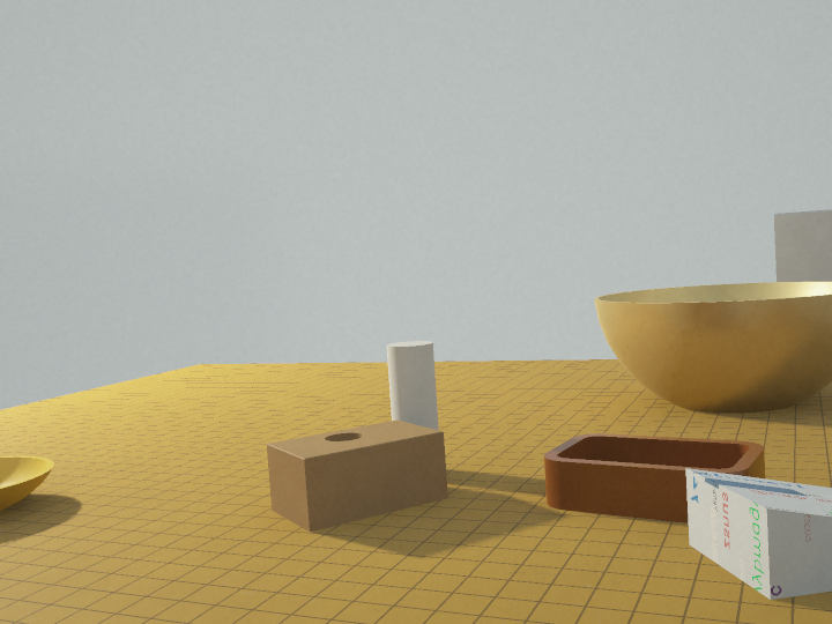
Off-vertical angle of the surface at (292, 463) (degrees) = 0 deg
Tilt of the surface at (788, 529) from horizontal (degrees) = 90 deg
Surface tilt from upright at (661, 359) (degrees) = 29 deg
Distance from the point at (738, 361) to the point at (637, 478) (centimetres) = 21.0 cm
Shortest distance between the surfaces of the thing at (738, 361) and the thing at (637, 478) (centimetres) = 14.0 cm
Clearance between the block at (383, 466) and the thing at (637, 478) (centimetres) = 5.2 cm
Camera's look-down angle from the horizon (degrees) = 4 deg
